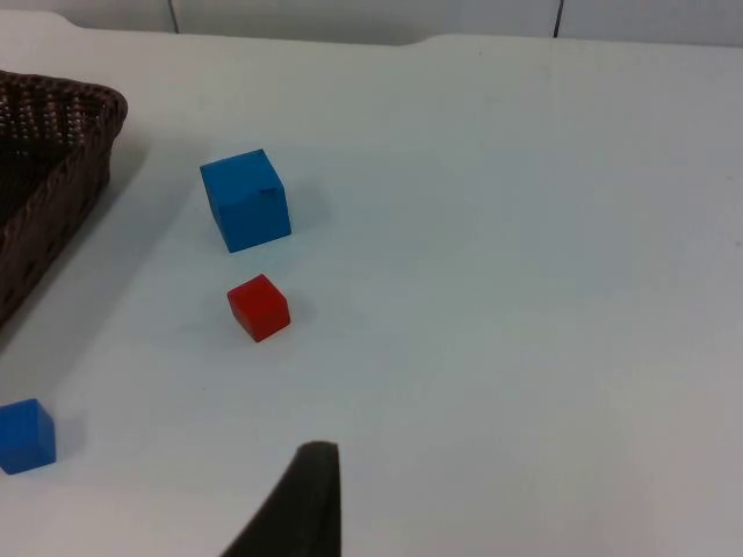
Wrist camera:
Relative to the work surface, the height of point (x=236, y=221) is 31mm.
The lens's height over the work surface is 381mm.
